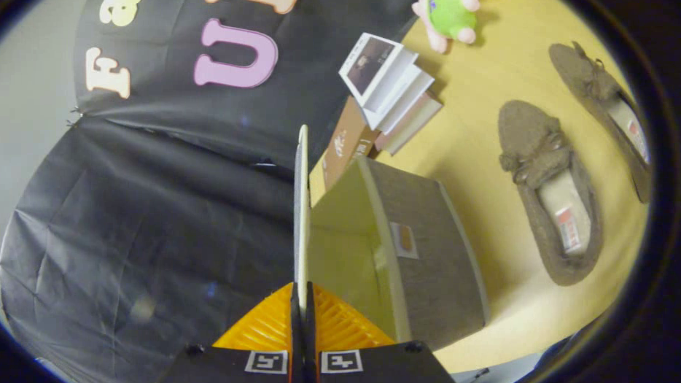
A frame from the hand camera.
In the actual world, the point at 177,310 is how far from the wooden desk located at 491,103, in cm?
97.2 cm

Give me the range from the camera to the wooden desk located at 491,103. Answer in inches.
11.9 in

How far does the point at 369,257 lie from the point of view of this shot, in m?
0.459 m

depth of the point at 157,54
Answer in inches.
22.6 in

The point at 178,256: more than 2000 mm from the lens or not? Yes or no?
No

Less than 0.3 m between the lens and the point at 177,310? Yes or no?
No

